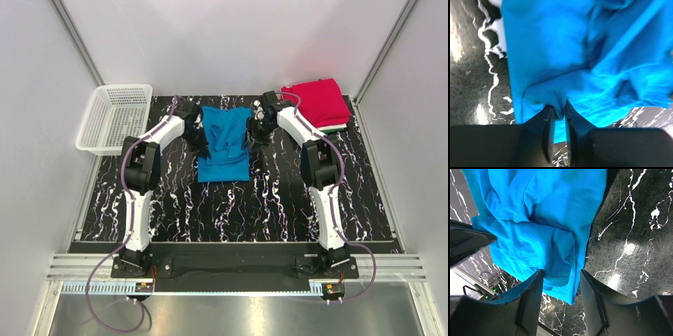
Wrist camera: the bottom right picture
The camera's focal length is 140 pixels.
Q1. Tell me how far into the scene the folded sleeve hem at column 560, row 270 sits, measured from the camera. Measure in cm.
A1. ~15.7 centimetres

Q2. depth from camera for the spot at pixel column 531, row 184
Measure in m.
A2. ~0.122 metres

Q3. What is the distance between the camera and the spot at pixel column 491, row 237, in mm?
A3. ~216 millimetres

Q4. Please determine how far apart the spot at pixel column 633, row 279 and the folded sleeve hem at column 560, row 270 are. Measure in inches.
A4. ~3.5 inches

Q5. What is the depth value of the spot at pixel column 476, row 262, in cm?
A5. ~44.0 centimetres

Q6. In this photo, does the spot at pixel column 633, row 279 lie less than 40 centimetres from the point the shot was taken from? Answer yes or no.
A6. Yes

